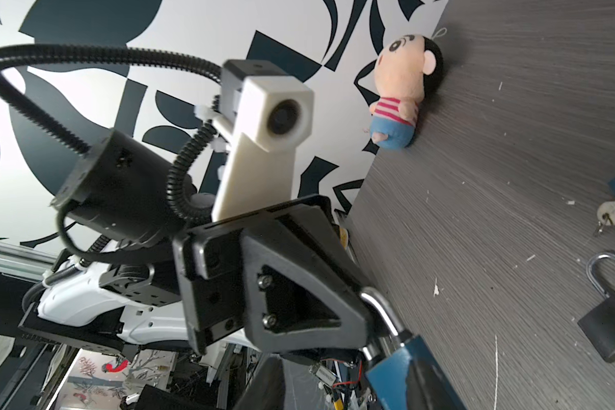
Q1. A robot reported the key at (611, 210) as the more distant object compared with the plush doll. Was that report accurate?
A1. no

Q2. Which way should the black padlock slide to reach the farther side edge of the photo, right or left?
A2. left

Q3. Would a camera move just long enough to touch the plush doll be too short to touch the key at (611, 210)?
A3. no

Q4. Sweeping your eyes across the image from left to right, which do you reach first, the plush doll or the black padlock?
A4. the plush doll

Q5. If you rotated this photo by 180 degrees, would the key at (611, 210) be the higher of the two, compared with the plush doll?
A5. yes

